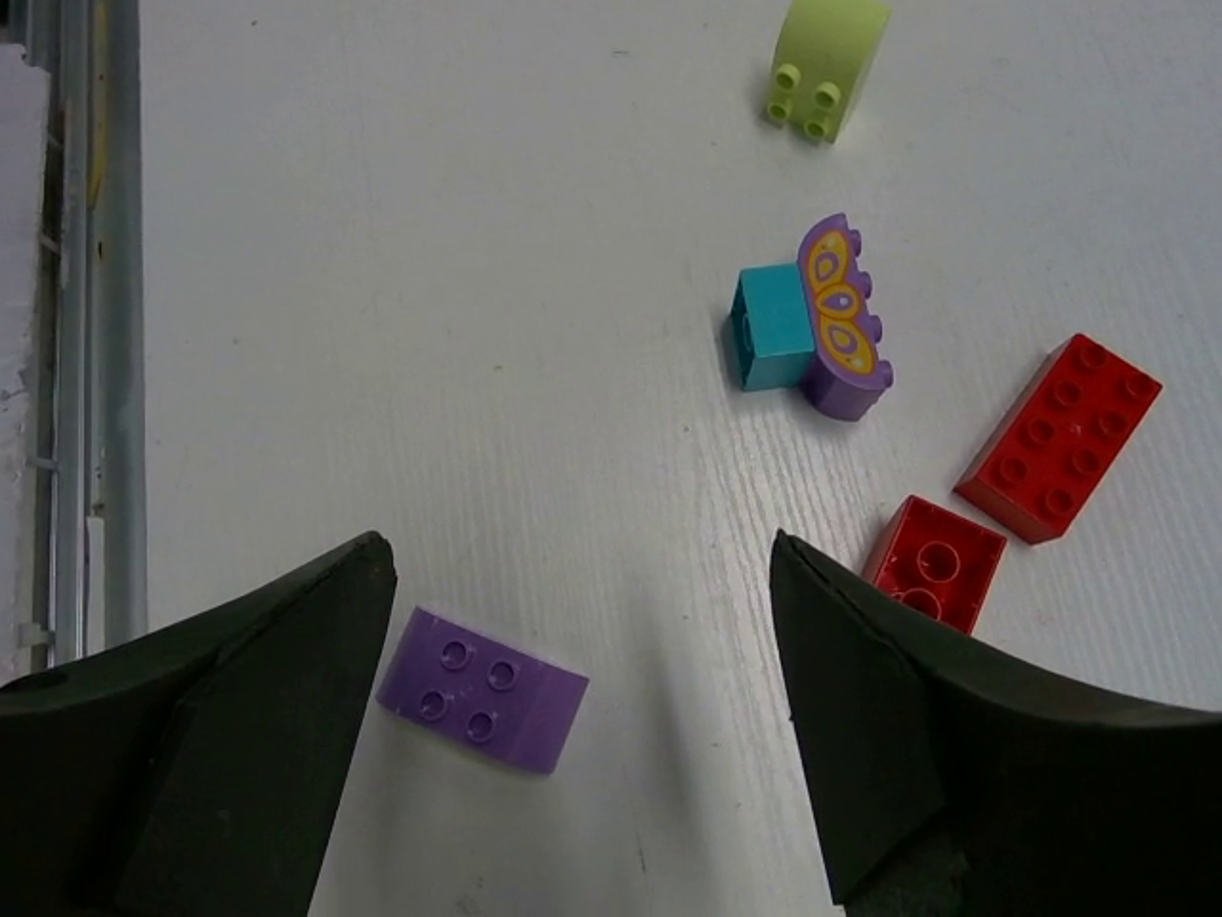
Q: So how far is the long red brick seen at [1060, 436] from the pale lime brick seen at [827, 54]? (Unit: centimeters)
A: 15.1 centimeters
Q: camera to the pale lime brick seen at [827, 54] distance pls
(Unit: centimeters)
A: 25.7 centimeters
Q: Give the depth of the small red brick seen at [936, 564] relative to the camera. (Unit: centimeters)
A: 22.9 centimeters
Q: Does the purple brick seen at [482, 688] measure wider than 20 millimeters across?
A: Yep
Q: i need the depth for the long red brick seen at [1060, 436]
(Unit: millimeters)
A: 236 millimeters
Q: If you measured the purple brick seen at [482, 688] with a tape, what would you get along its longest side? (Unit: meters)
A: 0.060 meters
